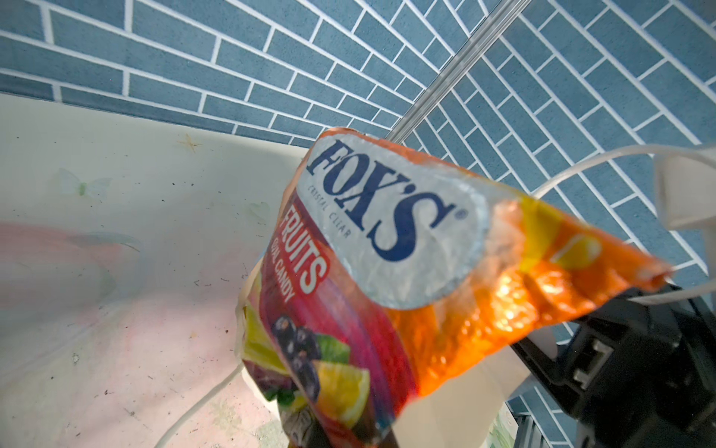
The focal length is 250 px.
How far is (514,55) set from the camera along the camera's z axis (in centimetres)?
52.7

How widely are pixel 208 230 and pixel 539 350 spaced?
1.181 ft

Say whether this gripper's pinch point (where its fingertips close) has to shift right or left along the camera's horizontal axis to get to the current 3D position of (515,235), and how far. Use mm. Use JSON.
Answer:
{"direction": "right", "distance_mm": 38}

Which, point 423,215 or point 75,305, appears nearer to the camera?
point 423,215

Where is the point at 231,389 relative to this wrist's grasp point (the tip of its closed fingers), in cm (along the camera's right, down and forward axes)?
(-12.2, 9.1, 17.0)

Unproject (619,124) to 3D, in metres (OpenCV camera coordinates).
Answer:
(0.477, -0.198, 0.440)

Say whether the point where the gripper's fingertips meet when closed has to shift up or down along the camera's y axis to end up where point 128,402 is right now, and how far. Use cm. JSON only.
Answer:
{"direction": "down", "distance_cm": 7.5}

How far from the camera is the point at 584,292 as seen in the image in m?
0.050

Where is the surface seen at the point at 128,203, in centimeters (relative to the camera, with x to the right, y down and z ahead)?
(-25.3, -4.5, 28.9)

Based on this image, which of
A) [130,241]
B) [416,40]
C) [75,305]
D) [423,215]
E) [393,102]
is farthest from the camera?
[393,102]

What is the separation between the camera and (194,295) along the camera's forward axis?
0.285 metres

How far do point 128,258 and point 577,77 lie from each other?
755 mm

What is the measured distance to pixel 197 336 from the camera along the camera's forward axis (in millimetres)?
269

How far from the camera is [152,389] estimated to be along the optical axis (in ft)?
0.748

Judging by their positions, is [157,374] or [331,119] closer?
[157,374]

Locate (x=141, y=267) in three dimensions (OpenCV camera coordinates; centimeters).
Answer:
(-22.1, 2.2, 26.7)

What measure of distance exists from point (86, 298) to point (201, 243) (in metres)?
0.114

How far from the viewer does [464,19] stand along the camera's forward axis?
1.645 ft

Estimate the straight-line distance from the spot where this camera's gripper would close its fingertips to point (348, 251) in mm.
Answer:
53

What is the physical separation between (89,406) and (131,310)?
0.076m

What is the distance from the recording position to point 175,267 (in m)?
0.287

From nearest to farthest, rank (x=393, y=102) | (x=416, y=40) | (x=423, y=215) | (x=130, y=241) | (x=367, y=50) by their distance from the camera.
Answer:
(x=423, y=215)
(x=130, y=241)
(x=367, y=50)
(x=416, y=40)
(x=393, y=102)

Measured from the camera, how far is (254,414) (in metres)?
0.266

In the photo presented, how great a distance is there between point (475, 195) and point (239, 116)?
0.470 metres

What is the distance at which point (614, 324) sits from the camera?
0.122 meters

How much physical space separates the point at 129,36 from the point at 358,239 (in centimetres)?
39.4

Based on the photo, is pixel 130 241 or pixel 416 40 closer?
pixel 130 241
